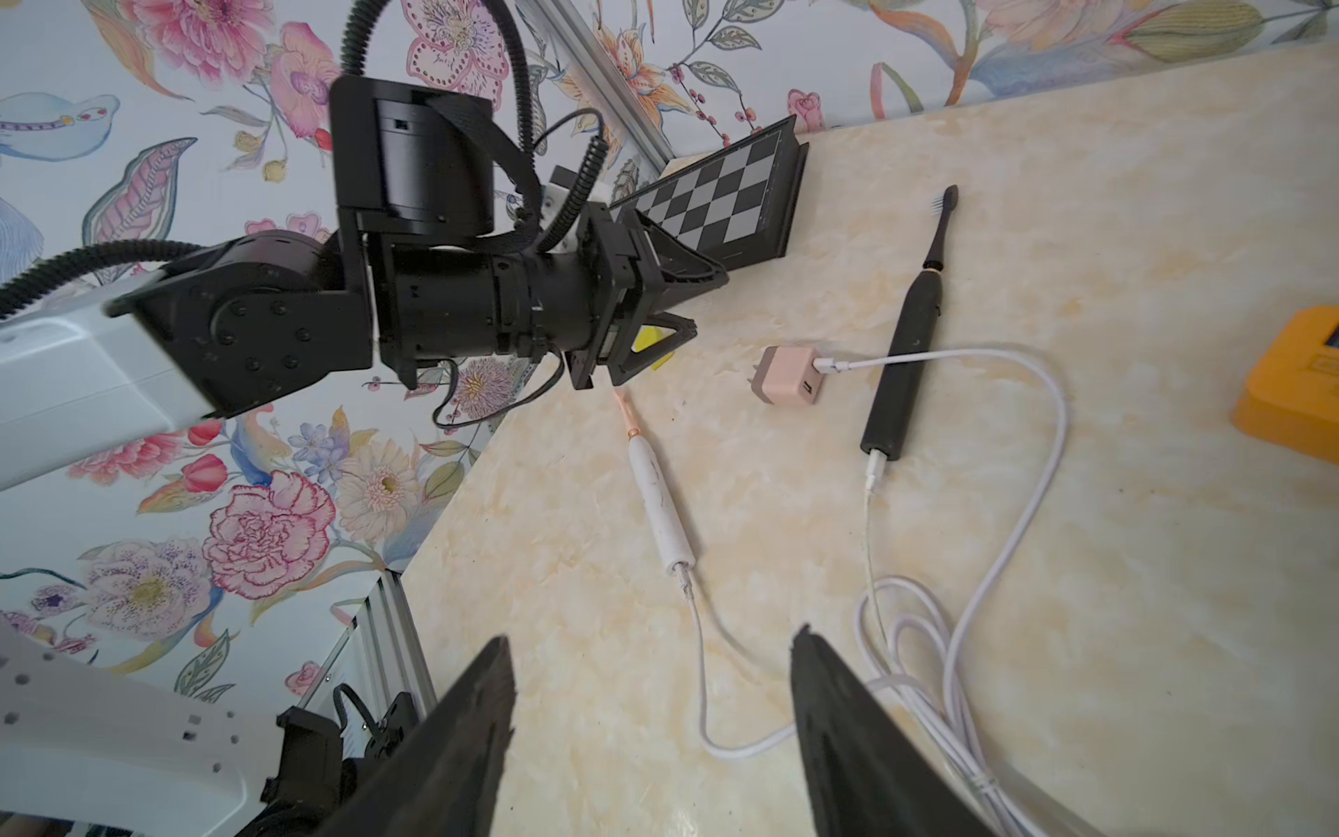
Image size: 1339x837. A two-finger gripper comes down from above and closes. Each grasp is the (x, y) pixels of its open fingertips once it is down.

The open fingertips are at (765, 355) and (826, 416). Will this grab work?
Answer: Yes

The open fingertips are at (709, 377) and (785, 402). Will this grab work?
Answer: No

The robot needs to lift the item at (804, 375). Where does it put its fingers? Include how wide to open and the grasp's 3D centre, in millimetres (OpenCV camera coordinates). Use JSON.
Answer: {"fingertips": [[798, 422], [825, 352]], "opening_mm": 61, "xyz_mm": [124, -12, 369]}

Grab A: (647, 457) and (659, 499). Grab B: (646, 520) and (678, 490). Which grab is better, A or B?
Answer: B

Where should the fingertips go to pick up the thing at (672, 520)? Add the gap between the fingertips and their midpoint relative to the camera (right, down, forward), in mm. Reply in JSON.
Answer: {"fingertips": [[637, 495], [672, 466]], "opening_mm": 43, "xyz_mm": [0, 68, 431]}

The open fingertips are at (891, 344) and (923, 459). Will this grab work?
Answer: No

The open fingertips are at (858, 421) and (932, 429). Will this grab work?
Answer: Yes

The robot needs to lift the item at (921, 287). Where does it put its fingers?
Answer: [[861, 358], [968, 389]]

